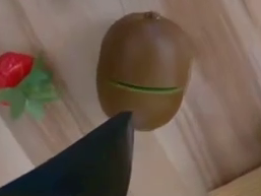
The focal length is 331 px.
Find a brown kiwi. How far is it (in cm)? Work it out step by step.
Location: (144, 71)
Edge pixels: (99, 63), (188, 78)
Apparent span = √((188 - 99)² + (78 - 63)²) = 90 px
True span ≈ 4.9 cm
Depth = focal length · true span / apparent span = 331 · 4.9 / 90 = 18.0 cm
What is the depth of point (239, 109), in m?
0.216
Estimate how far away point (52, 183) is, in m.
0.061
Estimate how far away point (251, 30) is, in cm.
20.5
